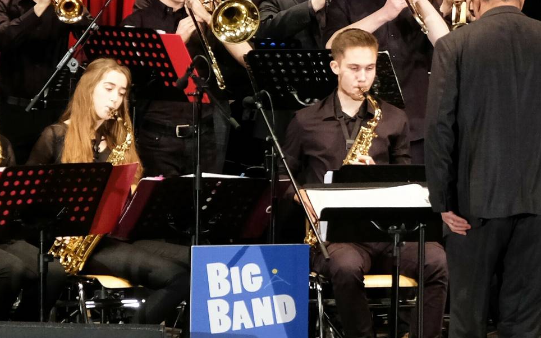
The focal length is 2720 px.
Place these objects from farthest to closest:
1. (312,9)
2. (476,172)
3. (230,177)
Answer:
1. (312,9)
2. (230,177)
3. (476,172)

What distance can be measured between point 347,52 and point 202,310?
2.26m

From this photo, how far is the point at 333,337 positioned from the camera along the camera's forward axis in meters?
13.4

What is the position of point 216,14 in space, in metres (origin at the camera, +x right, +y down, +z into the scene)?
(-0.27, -0.77, 13.48)

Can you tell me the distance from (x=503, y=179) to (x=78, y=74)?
18.9 feet

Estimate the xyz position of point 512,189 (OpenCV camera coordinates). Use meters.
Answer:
(0.85, 0.07, 9.58)

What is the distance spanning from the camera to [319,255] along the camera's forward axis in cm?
1228

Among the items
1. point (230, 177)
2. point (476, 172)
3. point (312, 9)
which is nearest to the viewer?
point (476, 172)

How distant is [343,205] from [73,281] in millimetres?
2170

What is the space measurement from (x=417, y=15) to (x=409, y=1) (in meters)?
0.14

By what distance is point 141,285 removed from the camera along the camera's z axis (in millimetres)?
12153

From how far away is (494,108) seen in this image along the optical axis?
31.7 feet

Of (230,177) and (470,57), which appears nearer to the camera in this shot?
(470,57)

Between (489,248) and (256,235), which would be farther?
(256,235)

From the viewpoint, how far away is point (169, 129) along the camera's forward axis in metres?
13.8

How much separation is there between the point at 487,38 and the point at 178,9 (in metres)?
4.81

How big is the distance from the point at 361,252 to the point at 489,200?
252 centimetres

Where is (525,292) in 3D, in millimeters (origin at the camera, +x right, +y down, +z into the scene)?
(915, 444, 9768)

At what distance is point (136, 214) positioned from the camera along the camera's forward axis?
11715 mm

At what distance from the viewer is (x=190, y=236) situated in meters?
12.1

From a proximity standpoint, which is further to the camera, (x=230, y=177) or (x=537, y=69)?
(x=230, y=177)

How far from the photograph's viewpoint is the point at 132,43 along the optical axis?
12469mm

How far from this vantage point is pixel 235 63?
561 inches
